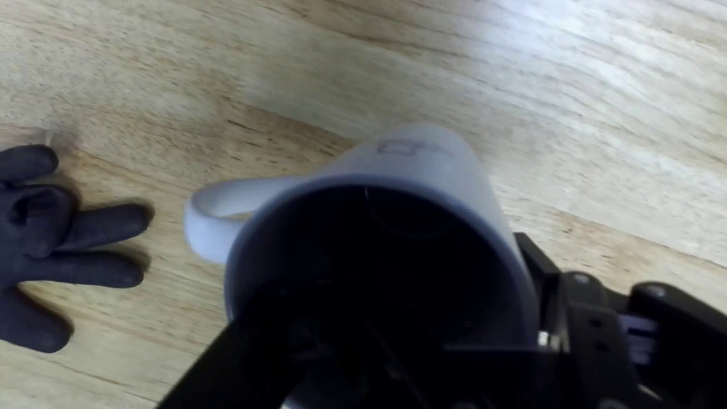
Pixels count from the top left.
**At what distance from the camera does pixel (72,91) appear (cm)?**
23.5

**How far does the camera sit from pixel (433,28) (cm)?**
21.6

**Tell me the distance from the viewpoint to pixel (89,124). (in cm)**
23.8

**What's the as-the-crow-flies distance from pixel (433,28) to pixel (56,62) (cm)?**
20.8

**What's the spatial distance between pixel (549,295) and pixel (463,66) (cm)?**
13.5

